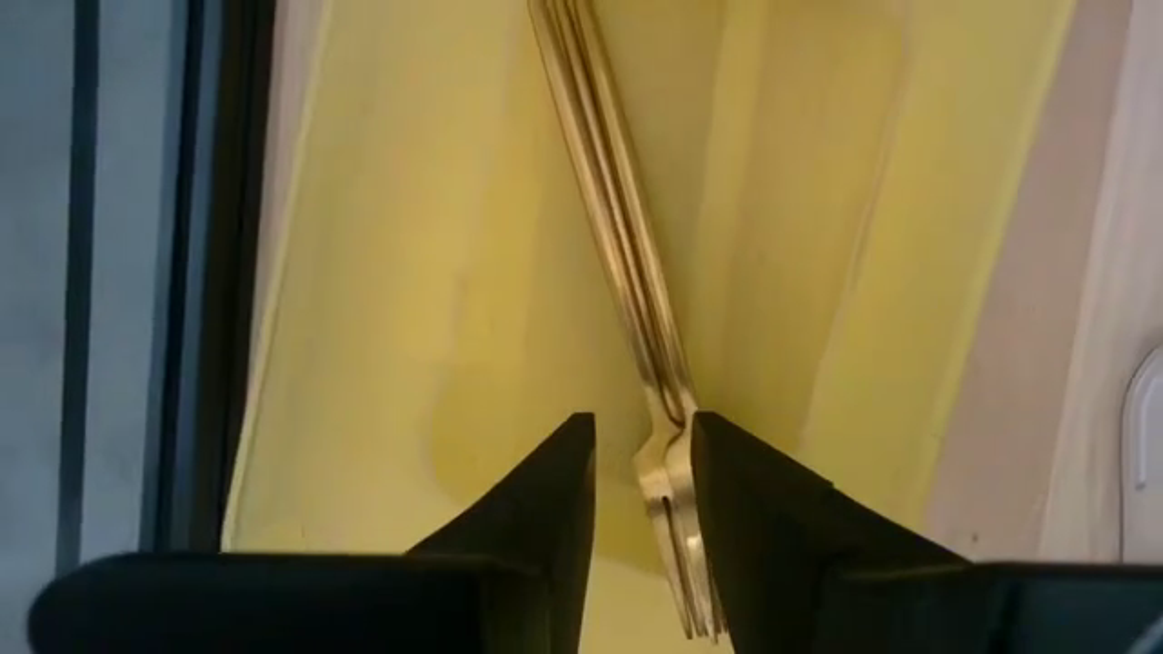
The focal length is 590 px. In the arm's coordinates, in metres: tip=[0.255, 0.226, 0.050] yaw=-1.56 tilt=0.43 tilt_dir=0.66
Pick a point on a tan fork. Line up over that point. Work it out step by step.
Tan fork: at (567, 29)
Where the gripper would land: (674, 404)
Error right in the picture ≈ -0.028 m
Error up in the picture ≈ 0.099 m
Picture right, in the arm's axes = (cos(yaw), sin(yaw)) = (cos(-1.56), sin(-1.56)) = (0.011, -1.000)
Picture up, in the arm's axes = (-sin(yaw), cos(yaw)) = (1.000, 0.011)
Move = error right × picture right + error up × picture up = -0.028 × (0.011, -1.000) + 0.099 × (1.000, 0.011) = (0.099, 0.029) m
Goal = tip + move = (0.255, 0.226) + (0.099, 0.029) = (0.354, 0.255) m
Length of the move = √(0.099² + 0.029²) = 0.103 m
Lined up before moving (within 0.02 m)? 0.103 ≥ 0.02, so no
